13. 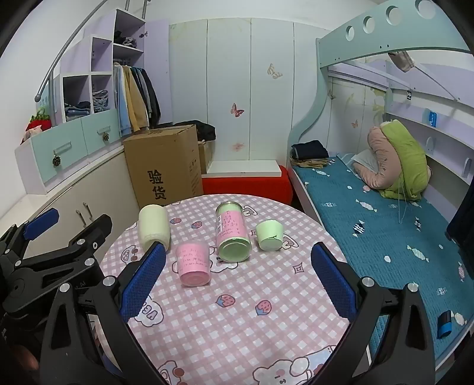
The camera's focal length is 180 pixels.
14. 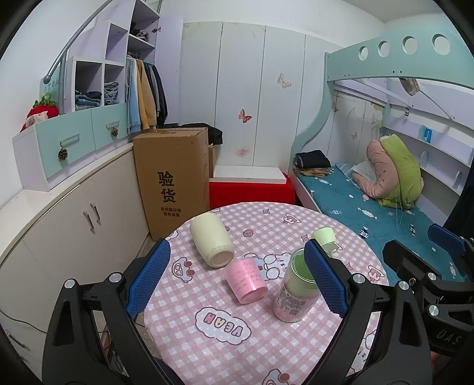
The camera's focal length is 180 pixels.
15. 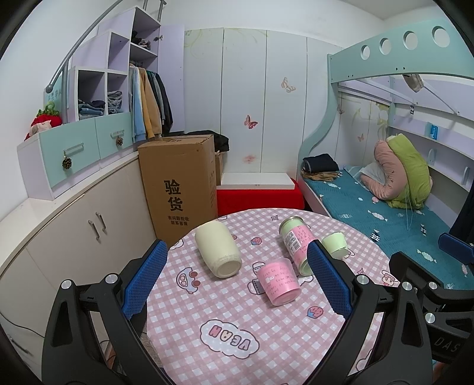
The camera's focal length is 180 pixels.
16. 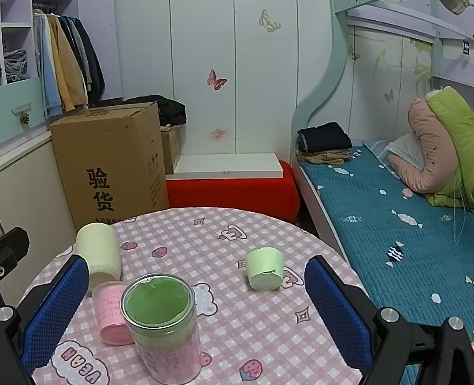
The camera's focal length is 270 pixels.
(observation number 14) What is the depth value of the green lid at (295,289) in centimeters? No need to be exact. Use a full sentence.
The range from the camera to the green lid at (295,289) is 20 centimeters.
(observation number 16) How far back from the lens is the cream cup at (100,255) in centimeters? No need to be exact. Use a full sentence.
Seen from the camera, the cream cup at (100,255) lies at a depth of 36 centimeters.
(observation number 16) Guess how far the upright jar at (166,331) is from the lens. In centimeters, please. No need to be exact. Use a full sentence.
The image puts the upright jar at (166,331) at a depth of 20 centimeters.
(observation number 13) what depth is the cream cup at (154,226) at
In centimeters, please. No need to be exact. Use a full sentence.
The range from the camera to the cream cup at (154,226) is 36 centimeters.
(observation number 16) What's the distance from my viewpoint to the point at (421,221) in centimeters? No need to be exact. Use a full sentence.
From where the picture was taken, the point at (421,221) is about 103 centimeters away.
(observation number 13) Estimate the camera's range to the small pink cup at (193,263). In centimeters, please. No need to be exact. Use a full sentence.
The small pink cup at (193,263) lies at roughly 29 centimeters from the camera.
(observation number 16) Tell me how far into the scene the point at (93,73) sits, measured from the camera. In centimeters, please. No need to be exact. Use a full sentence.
The estimated depth of the point at (93,73) from the camera is 132 centimeters.
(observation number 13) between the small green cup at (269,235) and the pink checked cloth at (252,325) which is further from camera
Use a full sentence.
When the small green cup at (269,235) and the pink checked cloth at (252,325) are compared by camera distance, the farther is the small green cup.
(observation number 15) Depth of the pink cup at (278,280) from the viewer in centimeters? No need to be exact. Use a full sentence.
The range from the camera to the pink cup at (278,280) is 27 centimeters.
